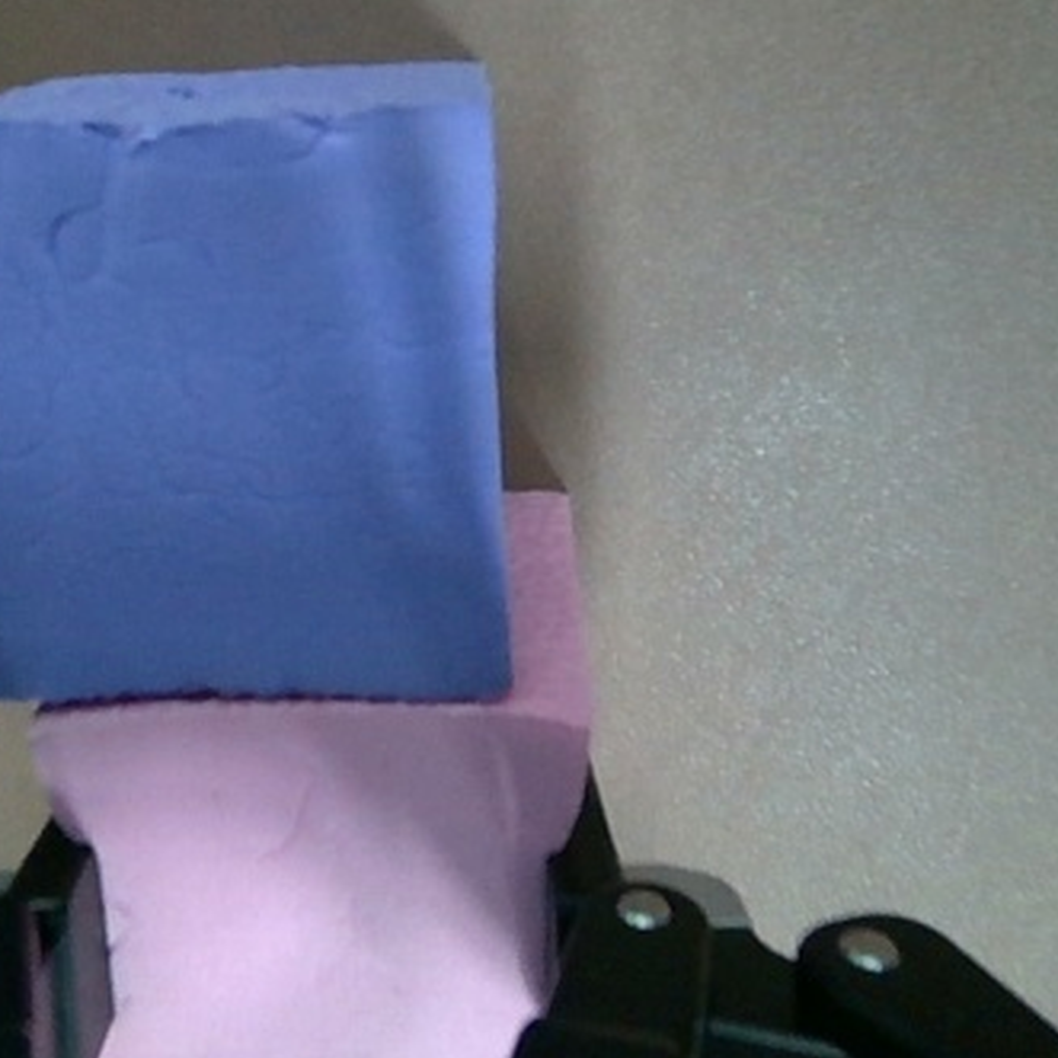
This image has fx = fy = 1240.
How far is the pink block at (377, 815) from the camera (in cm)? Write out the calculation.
Actual span ≈ 4.8 cm
Endpoints: (101, 852), (583, 789)
Span in the image = √((583 - 101)² + (852 - 789)²) = 486 px
Depth = focal length × actual span / span in the image = 1240 × 4.8 / 486 = 12.2 cm
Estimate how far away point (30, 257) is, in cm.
10.5
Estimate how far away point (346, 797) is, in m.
0.118
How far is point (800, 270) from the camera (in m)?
0.167
